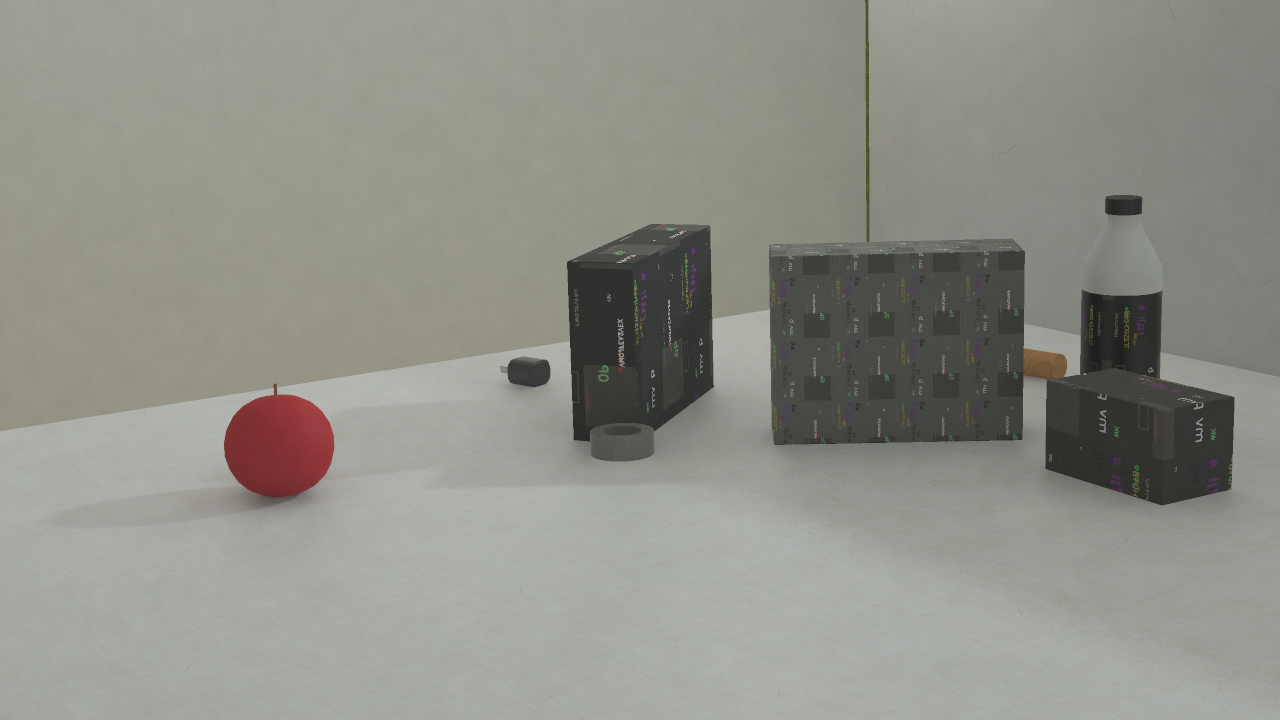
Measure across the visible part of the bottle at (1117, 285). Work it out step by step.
True span ≈ 6.4 cm
Endpoints: (1082, 285), (1161, 287)
Apparent span = √((1161 − 1082)² + (287 − 285)²) = 79 px
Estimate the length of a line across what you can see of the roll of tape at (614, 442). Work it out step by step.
True span ≈ 5.1 cm
Endpoints: (590, 442), (653, 442)
Apparent span = 653 − 590 = 63 px
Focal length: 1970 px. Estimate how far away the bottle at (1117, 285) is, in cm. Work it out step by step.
Distance from the camera = focal length × true span ÷ apparent span = 1970 × 6.4 ÷ 79 = 159.6 cm
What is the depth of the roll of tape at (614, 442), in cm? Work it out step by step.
Distance from the camera = focal length × true span ÷ apparent span = 1970 × 5.1 ÷ 63 = 159.5 cm
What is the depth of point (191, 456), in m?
1.647
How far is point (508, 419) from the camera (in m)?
1.740
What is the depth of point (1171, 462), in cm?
142.4
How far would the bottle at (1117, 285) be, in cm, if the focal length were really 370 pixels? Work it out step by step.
Distance from the camera = focal length × true span ÷ apparent span = 370 × 6.4 ÷ 79 = 30.0 cm
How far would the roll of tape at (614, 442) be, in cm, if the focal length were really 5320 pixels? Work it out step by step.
Distance from the camera = focal length × true span ÷ apparent span = 5320 × 5.1 ÷ 63 = 430.7 cm
